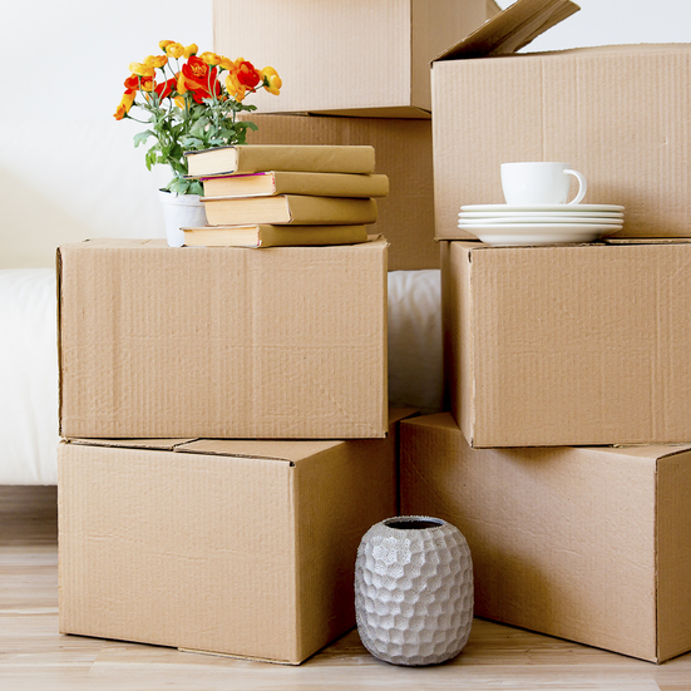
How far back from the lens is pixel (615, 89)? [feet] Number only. 5.0
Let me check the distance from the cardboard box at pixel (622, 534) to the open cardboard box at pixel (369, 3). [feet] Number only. 2.5
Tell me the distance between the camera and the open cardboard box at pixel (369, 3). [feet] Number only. 5.8
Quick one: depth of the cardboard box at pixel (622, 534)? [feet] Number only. 4.8
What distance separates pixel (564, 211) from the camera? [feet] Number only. 4.8
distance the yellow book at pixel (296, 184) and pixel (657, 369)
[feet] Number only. 1.4
